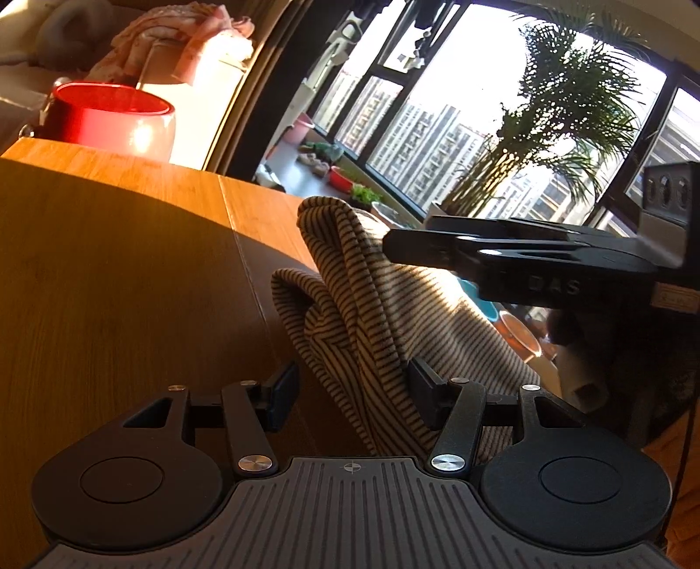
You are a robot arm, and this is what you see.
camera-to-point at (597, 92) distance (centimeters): 118.2
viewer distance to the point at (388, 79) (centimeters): 272.2
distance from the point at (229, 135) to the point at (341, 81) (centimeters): 312.3
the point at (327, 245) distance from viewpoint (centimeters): 16.3
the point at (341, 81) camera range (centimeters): 328.6
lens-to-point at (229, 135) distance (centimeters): 87.4
